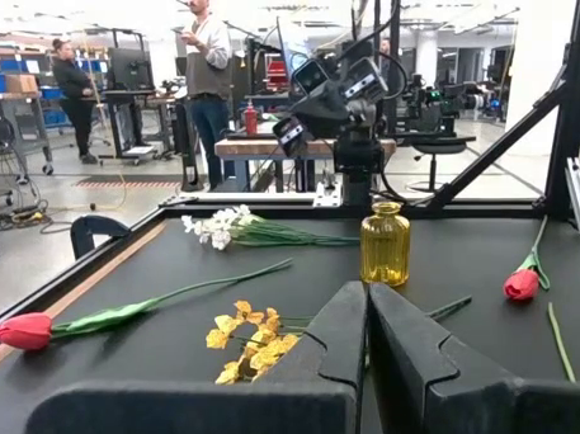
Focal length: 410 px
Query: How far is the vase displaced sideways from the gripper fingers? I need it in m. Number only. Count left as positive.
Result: -0.055
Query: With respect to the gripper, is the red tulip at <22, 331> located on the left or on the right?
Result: left
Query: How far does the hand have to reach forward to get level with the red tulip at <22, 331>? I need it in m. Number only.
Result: 0.239
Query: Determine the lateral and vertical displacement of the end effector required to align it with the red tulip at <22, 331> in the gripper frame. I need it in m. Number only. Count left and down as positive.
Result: (0.309, 0.169)
